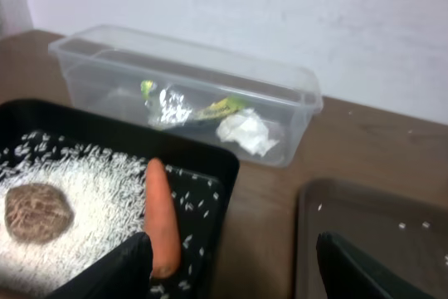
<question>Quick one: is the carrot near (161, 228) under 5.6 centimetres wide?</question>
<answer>yes</answer>
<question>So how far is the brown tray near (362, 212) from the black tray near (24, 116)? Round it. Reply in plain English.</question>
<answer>I'd say 42 centimetres.</answer>
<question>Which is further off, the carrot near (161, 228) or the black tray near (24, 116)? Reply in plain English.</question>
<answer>The black tray is more distant.</answer>
